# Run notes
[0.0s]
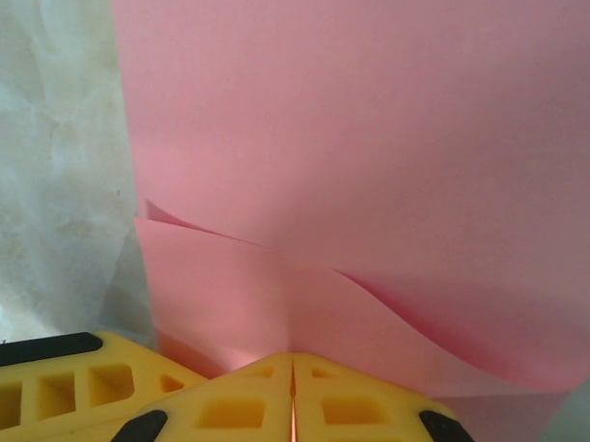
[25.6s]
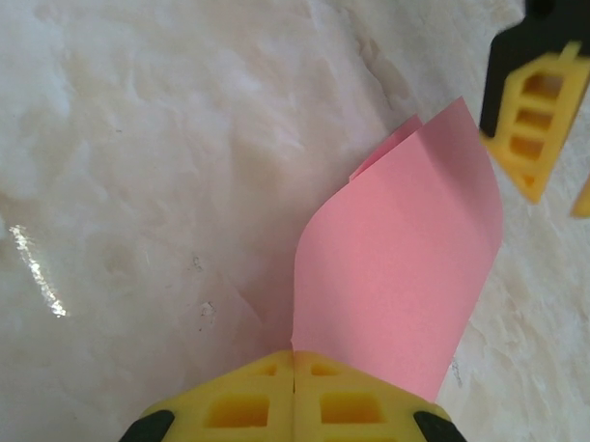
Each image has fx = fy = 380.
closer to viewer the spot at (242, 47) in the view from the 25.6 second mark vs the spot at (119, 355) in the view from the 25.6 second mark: The spot at (119, 355) in the view from the 25.6 second mark
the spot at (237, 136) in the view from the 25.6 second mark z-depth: 15.0 centimeters
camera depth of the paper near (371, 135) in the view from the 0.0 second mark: 6.3 centimeters
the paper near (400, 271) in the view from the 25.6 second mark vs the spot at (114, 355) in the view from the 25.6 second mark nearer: The spot at (114, 355) in the view from the 25.6 second mark
